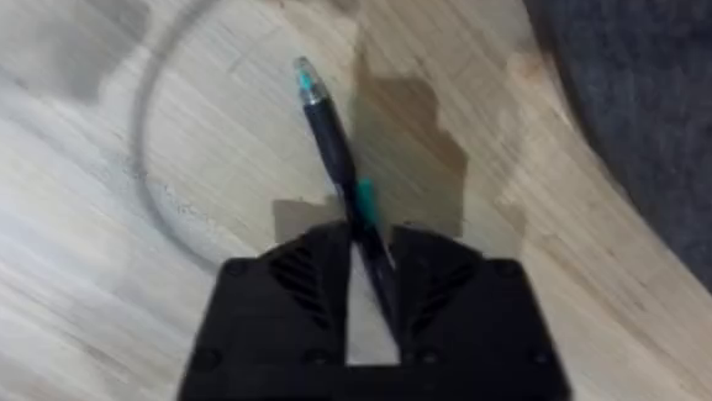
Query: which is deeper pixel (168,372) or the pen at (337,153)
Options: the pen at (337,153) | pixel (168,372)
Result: pixel (168,372)
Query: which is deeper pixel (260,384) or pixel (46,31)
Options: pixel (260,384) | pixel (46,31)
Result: pixel (46,31)
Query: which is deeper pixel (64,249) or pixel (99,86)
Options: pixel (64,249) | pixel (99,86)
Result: pixel (64,249)
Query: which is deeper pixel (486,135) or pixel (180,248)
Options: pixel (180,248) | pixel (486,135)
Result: pixel (180,248)
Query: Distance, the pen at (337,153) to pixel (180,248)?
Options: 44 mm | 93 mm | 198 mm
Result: 93 mm
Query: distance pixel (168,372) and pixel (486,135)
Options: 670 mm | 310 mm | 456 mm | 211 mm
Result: 211 mm
